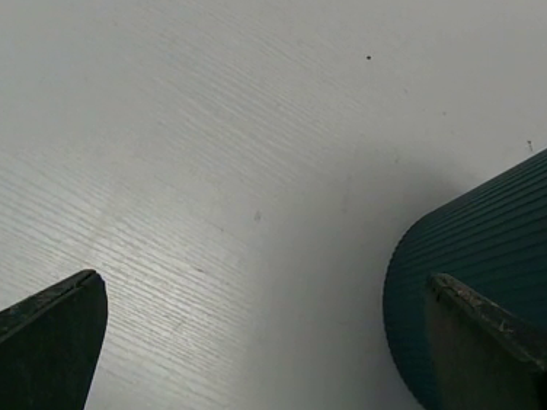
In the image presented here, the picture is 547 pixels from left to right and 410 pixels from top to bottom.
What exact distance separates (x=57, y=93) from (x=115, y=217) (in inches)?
3.16

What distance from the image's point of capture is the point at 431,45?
0.46 meters

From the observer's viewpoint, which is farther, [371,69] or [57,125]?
[371,69]

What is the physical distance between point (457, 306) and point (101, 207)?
24.9 centimetres

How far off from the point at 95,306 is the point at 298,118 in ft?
0.90

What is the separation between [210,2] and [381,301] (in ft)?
0.77

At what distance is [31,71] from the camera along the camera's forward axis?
332mm

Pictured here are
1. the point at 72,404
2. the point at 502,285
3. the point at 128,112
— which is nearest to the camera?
the point at 72,404

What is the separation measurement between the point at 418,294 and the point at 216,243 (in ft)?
0.42

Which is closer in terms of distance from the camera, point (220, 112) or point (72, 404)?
point (72, 404)

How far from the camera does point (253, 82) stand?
388 mm

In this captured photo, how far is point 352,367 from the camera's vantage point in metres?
0.36

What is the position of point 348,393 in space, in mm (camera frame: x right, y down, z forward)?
(47, 118, 354)

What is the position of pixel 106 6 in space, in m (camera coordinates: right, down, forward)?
(-0.104, -0.124, 0.362)

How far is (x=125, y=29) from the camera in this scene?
1.188 feet

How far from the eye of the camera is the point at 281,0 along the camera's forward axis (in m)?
0.42

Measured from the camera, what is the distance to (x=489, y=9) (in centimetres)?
50.1

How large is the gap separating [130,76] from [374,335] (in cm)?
22.7

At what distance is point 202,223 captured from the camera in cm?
34.7

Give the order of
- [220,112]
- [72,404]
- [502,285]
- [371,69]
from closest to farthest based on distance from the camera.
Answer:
[72,404]
[502,285]
[220,112]
[371,69]

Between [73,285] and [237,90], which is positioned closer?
[73,285]

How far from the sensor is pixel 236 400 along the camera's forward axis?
0.33 metres

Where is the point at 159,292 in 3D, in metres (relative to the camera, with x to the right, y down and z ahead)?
(-0.065, 0.050, 0.326)
